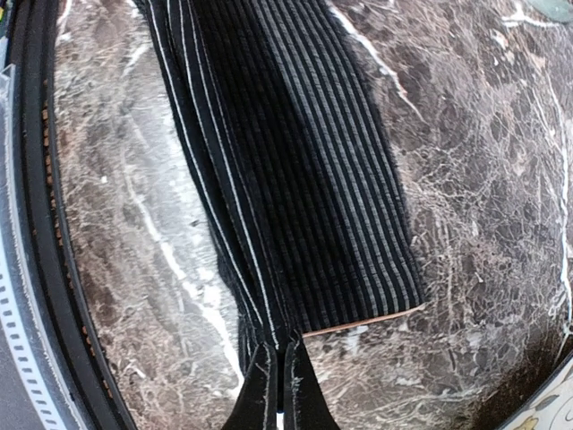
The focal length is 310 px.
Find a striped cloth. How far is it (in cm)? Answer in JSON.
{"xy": [281, 132], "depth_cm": 16.2}
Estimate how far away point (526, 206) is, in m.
0.15
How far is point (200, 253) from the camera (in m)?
0.17
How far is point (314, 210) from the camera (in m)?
0.16
